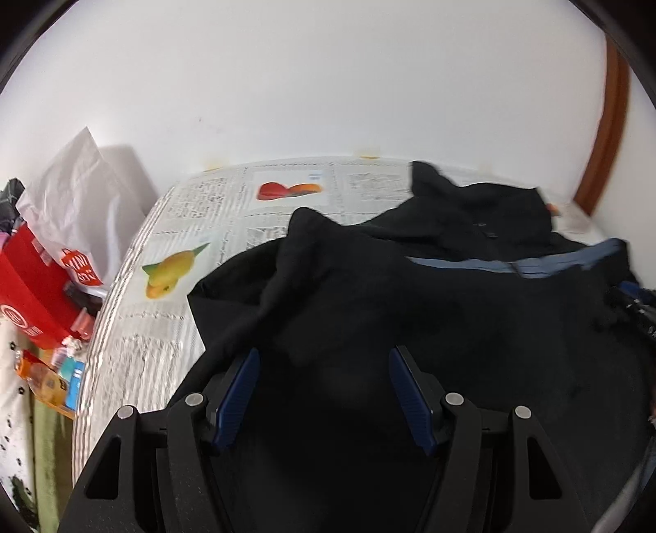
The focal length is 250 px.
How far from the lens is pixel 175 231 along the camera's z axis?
0.847 ft

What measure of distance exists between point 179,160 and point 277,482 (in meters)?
0.450

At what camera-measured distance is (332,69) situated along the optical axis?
0.261 metres

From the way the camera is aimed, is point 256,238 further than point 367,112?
No

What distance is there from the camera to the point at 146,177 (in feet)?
1.134

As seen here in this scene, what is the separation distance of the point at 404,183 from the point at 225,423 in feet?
1.150

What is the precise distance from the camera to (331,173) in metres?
0.338

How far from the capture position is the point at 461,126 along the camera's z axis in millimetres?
327

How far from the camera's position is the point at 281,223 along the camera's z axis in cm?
26.5

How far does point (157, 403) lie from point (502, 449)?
0.670 feet

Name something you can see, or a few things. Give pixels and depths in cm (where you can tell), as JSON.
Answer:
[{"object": "newspaper-print table cover", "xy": [172, 221], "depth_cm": 27.2}, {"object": "white wall", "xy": [311, 82], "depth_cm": 27.6}, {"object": "black jacket", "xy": [410, 295]}]

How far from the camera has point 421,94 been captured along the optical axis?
0.289m

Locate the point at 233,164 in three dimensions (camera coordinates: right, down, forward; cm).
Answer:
(-14.8, -19.7, 36.3)

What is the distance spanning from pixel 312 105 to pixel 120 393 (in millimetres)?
415

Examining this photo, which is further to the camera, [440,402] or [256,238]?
[256,238]

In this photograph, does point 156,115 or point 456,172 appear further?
point 456,172

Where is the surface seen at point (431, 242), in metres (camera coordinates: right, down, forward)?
(0.099, -0.038, 0.215)

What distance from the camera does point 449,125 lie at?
32.8 cm
